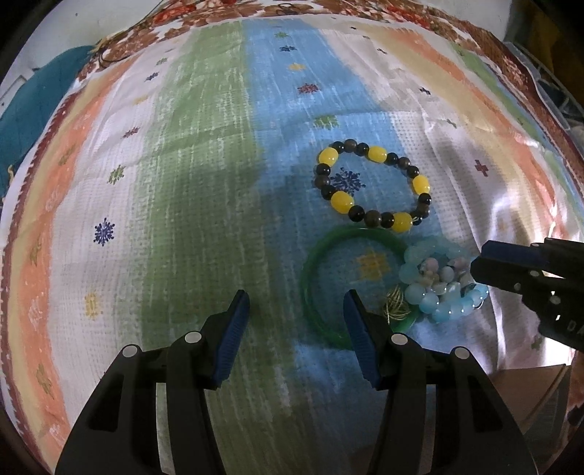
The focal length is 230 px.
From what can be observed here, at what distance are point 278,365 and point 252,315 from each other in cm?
3.0

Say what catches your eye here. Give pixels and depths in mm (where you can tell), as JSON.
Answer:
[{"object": "green bangle", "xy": [310, 270]}, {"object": "striped cloth", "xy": [182, 183], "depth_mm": 144}]

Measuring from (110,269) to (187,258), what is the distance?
6.5 centimetres

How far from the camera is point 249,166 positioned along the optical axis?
0.149 metres

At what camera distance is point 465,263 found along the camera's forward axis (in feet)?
0.405

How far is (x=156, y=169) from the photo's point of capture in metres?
0.149

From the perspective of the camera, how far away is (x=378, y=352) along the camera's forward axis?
0.230 ft

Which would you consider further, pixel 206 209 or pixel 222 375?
pixel 206 209

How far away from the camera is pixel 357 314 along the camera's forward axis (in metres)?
0.094

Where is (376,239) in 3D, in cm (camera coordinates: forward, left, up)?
(13.2, -4.9, 0.1)

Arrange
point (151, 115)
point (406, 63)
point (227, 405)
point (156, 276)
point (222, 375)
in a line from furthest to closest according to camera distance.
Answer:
point (406, 63) → point (151, 115) → point (156, 276) → point (227, 405) → point (222, 375)

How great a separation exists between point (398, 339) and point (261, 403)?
0.253 ft

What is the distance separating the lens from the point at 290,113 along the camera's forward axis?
0.549ft

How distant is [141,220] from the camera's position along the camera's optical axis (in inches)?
5.21

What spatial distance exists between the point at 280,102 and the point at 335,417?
0.236 meters

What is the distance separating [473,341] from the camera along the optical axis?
0.107 meters

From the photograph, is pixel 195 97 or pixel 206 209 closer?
pixel 206 209

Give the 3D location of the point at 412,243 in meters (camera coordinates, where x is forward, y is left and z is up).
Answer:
(0.130, -0.075, -0.001)
